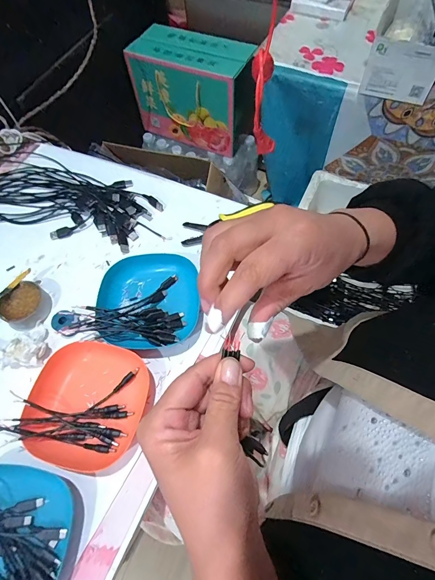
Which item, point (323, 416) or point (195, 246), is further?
point (195, 246)

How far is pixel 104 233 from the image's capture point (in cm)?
51.5

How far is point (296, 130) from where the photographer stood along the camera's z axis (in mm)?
766

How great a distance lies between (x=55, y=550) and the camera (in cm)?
33.0

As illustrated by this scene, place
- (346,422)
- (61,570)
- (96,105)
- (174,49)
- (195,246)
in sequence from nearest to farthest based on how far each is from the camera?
(346,422), (61,570), (195,246), (174,49), (96,105)

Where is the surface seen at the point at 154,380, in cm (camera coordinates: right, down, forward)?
(-8.1, 11.7, 41.3)

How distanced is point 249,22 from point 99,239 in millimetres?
753

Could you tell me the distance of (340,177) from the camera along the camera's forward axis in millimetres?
831

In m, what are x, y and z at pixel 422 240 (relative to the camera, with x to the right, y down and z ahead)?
(0.195, -0.047, 0.304)

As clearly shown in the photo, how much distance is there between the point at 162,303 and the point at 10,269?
0.258 m

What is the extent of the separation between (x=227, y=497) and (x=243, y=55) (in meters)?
0.931

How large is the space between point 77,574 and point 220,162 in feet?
3.168

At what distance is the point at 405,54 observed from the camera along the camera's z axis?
54.2 centimetres

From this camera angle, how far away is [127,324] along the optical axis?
426 millimetres

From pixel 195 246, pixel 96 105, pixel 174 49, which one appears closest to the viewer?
pixel 195 246

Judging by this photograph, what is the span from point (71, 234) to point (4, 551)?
41.3 centimetres

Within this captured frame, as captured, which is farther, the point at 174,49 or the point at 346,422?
the point at 174,49

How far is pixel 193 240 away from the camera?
503mm

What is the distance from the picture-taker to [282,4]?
2.499 ft

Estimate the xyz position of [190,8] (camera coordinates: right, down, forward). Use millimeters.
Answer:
(-75, -787, 894)

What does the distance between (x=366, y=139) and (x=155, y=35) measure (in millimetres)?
632

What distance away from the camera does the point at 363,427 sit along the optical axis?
25.3 centimetres

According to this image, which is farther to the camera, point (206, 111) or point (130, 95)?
point (130, 95)
